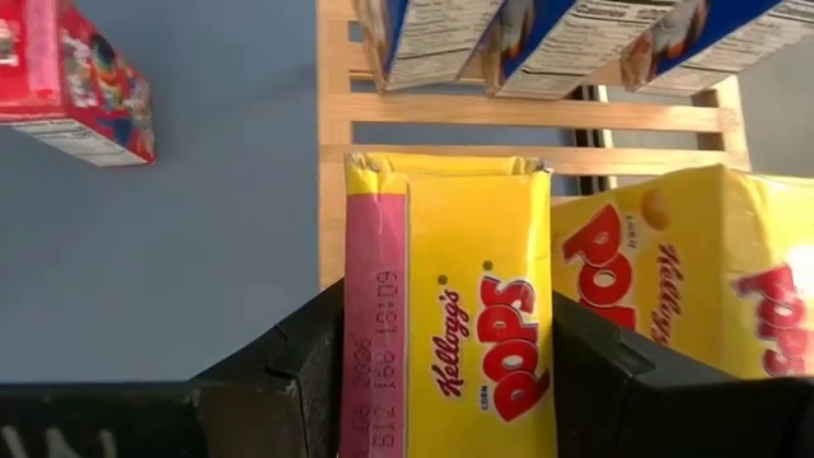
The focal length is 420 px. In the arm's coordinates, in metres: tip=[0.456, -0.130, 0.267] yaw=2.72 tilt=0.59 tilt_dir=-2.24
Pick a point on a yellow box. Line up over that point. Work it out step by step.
Yellow box: pixel (453, 332)
Where the gripper would land: (444, 297)
Offset right in the image ~ -0.005 m (as if seen from straight overhead; perspective puts the point's pixel right of the landing spot)
Offset up in the image ~ -0.008 m
Image right, in the arm's axes = (cos(yaw), sin(yaw)) = (cos(2.72), sin(2.72)) = (-0.912, 0.409)
Image up, in the arm's axes = (-sin(yaw), cos(yaw)) = (-0.409, -0.912)
Move = offset right * image right + offset up * image up = -0.005 * (-0.912, 0.409) + (-0.008) * (-0.409, -0.912) = (0.008, 0.005) m
Goal = tip + move = (0.456, -0.130) + (0.008, 0.005) = (0.464, -0.125) m
Distance to move = sqrt(0.008**2 + 0.005**2) = 0.009 m
Lined up already (within 0.02 m)? 0.009 < 0.02, so yes
